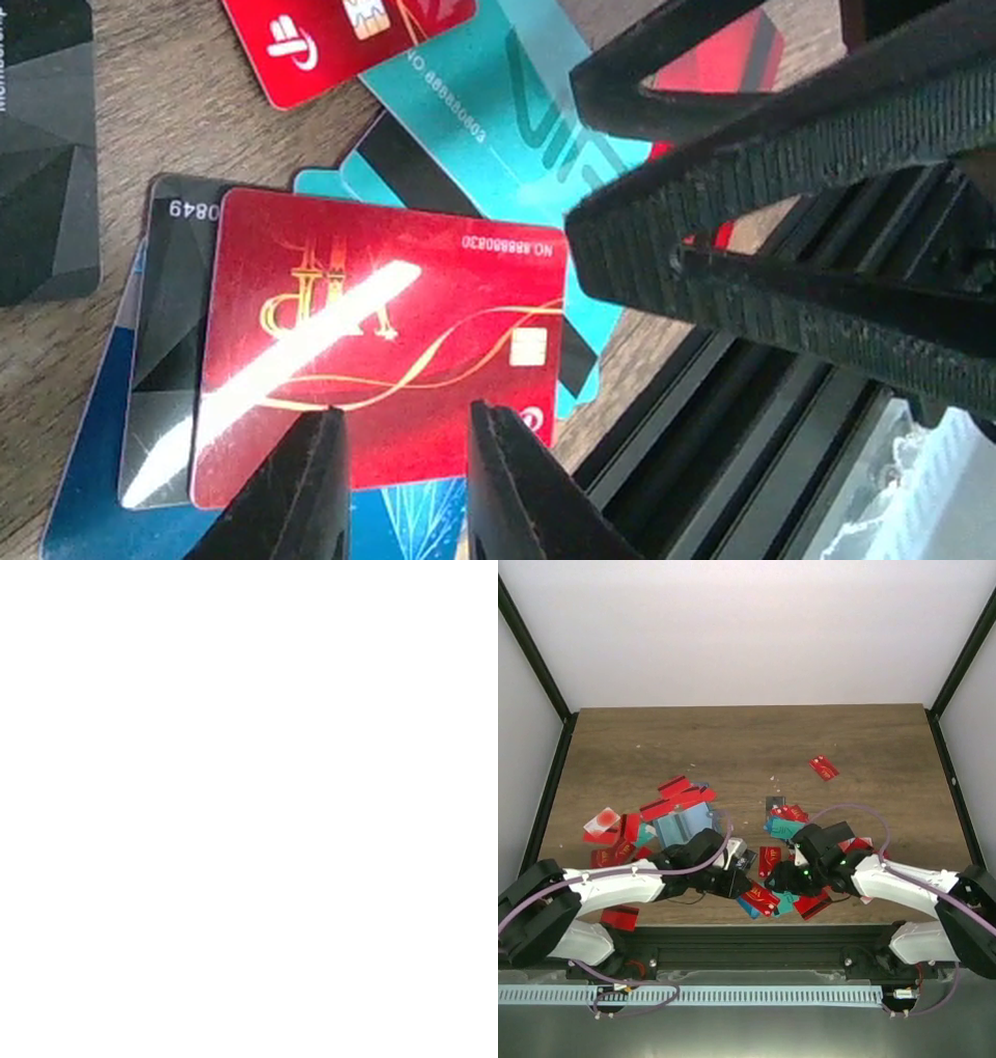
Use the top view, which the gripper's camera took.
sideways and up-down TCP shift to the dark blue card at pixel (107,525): Left: 4.8 cm, down: 2.6 cm.
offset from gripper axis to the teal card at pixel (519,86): Right: 2.5 cm, up: 2.1 cm.
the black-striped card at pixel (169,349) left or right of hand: Left.
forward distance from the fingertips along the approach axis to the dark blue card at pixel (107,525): 1.0 cm.
